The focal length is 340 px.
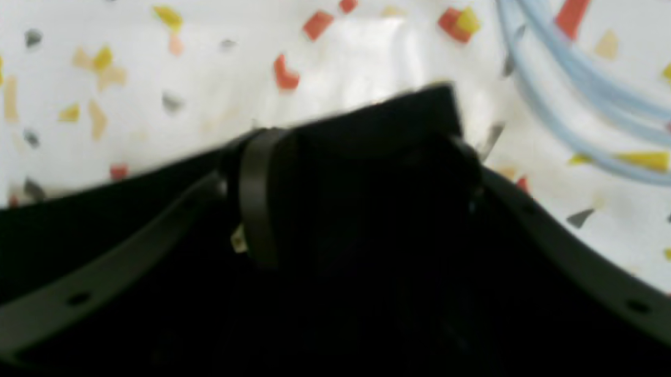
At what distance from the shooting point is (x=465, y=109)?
10.8cm

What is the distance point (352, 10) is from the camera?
0.109 m

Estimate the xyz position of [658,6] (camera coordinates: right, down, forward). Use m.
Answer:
(0.098, -0.055, 0.093)

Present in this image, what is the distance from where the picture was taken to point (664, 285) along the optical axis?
0.340 feet

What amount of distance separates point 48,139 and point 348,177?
121 millimetres

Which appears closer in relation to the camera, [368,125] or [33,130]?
[368,125]

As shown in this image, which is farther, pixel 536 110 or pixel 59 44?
pixel 59 44

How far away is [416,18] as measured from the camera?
10.6cm

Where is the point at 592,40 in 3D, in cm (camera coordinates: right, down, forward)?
(8.0, -4.6, 9.8)

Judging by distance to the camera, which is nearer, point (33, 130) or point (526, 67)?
point (526, 67)

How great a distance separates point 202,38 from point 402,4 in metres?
0.069

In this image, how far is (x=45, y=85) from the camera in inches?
5.21

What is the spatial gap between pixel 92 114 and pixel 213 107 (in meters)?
0.048

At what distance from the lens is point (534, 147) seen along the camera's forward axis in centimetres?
10.6

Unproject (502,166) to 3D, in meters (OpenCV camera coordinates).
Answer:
(0.056, -0.007, 0.108)

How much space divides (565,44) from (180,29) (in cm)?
12.8

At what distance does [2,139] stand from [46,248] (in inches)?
2.04

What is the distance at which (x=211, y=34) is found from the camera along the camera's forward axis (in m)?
0.118

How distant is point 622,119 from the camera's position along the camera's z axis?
0.099m

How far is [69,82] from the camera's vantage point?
0.130m
